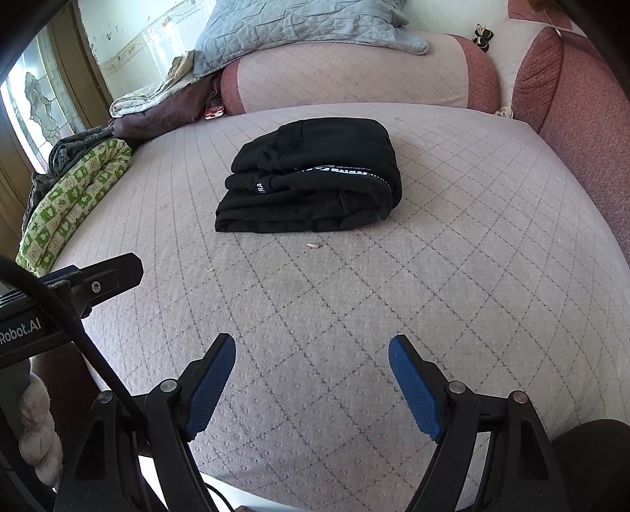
Would you say the point at x=401, y=227 is behind the point at x=352, y=360, depth-wise, from the camera's view?
1: Yes
2: No
1
Would you say the point at x=402, y=320 is behind the point at x=387, y=246, depth-wise, from the camera's view?
1: Yes
2: No
2
Would you say the point at x=125, y=178 is behind the point at x=396, y=255, depth-wise, from the camera's view?
1: Yes
2: No
1
What distance is there between the point at x=125, y=178 and the point at x=396, y=255?
1: 16.6 in
2: 27.9 in
3: 46.6 in
4: 78.0 in
2
